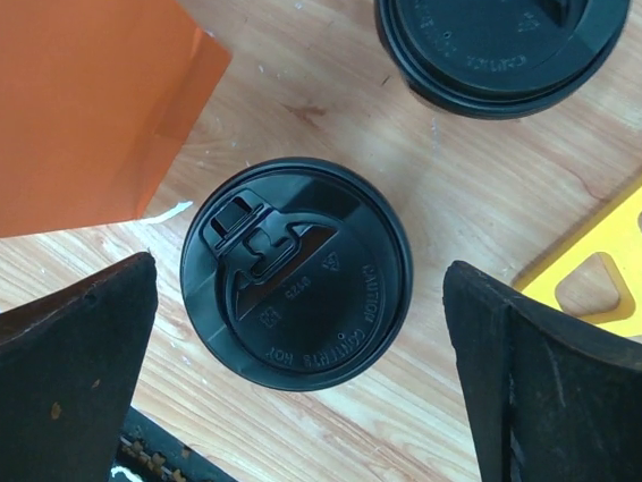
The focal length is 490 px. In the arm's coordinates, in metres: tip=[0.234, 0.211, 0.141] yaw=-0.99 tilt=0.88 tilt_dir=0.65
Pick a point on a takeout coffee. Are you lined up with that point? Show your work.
Takeout coffee: at (324, 318)
Spot straight below the gripper: (309, 256)
Error right in the picture: about 0.005 m
Error up in the picture: about -0.023 m
Picture right, in the arm's axes = (cos(yaw), sin(yaw)) = (cos(-0.99), sin(-0.99)) = (0.549, -0.836)
Picture up, in the arm's axes = (-sin(yaw), cos(yaw)) = (0.836, 0.549)
Move = error right * picture right + error up * picture up = 0.005 * (0.549, -0.836) + (-0.023) * (0.836, 0.549) = (-0.016, -0.017) m
Target = tip + move = (0.234, 0.211) + (-0.016, -0.017) = (0.218, 0.194) m
Length of the move = sqrt((-0.016)^2 + (-0.017)^2) = 0.023 m
Lined up (within 0.02 m)? 0.023 >= 0.02, so no
